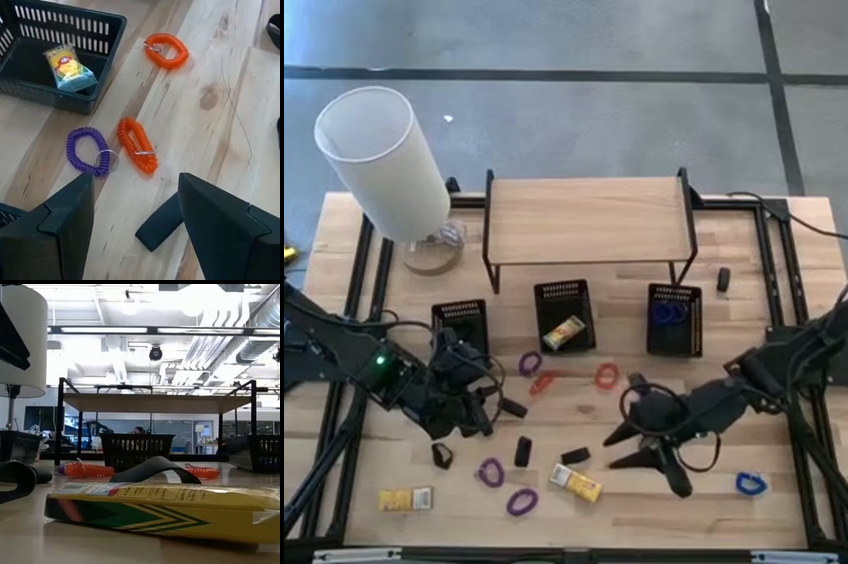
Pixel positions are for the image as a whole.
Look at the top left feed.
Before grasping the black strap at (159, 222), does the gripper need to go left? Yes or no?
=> no
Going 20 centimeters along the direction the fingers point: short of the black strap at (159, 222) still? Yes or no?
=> no
